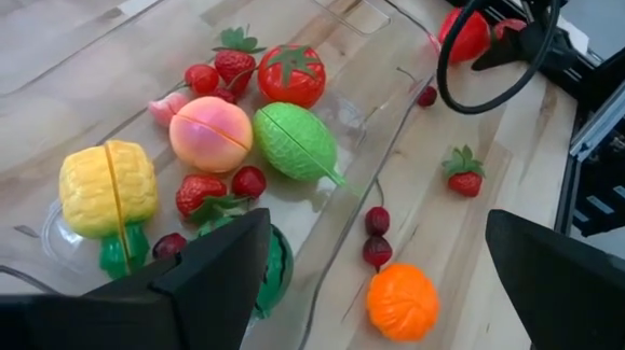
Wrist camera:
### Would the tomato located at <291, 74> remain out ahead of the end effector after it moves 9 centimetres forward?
Yes

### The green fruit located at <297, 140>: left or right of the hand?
left

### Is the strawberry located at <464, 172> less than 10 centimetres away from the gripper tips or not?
No

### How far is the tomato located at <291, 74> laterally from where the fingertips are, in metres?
left by 0.054

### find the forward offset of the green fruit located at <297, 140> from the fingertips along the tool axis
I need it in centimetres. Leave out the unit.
13.8

